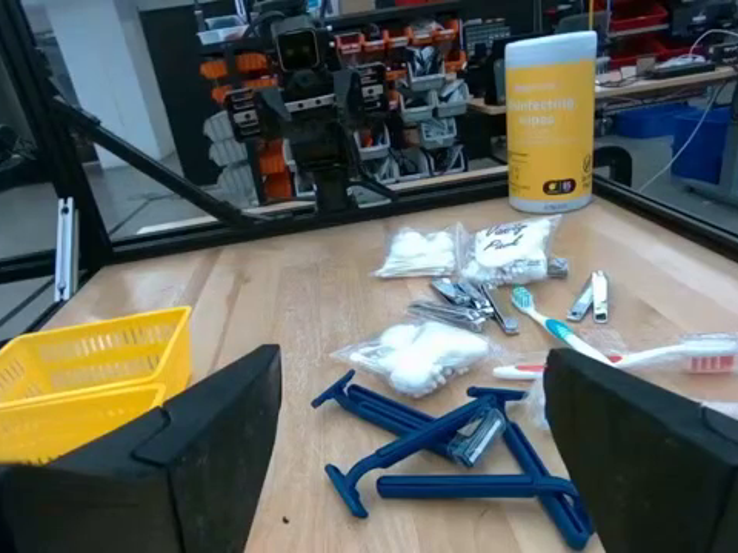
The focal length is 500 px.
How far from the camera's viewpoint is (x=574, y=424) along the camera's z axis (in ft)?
0.299

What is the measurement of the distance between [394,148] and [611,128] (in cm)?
246.2

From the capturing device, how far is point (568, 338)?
0.372m

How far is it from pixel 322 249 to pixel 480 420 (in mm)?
402

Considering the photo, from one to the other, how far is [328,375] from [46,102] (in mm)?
547

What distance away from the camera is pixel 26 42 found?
606mm

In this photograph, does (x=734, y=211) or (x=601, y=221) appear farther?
(x=734, y=211)

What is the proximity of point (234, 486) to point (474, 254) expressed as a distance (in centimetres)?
46.6

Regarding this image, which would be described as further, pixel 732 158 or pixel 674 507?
pixel 732 158

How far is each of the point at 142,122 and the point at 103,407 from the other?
17.074 feet

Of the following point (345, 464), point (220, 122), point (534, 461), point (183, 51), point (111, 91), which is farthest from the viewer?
point (111, 91)

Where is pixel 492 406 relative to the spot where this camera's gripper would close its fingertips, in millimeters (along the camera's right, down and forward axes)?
(69, 63, 204)

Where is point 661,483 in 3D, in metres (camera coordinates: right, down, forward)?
(0.041, 0.029, 0.069)

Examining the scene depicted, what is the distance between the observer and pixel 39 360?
0.411 meters

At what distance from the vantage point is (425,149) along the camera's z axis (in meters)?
2.496

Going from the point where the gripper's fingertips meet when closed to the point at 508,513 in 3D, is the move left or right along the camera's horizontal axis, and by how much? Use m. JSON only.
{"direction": "right", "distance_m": 0.064}

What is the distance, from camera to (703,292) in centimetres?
42.9

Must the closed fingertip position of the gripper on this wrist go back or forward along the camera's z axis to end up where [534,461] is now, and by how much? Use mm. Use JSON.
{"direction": "forward", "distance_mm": 172}

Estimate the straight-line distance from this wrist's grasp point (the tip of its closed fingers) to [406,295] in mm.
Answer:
399

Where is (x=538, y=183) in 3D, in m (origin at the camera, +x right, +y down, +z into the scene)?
(0.221, -0.121, 0.649)

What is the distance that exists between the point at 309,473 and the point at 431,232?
419 mm

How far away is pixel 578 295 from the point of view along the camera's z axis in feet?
1.496

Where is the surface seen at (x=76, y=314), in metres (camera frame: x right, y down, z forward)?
(-0.350, 0.045, 0.584)

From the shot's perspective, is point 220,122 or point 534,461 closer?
point 534,461

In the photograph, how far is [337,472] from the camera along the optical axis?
11.59 inches

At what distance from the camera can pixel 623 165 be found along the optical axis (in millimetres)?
762

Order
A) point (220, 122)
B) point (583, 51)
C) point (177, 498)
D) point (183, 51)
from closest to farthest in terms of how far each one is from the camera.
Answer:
point (177, 498) < point (583, 51) < point (220, 122) < point (183, 51)
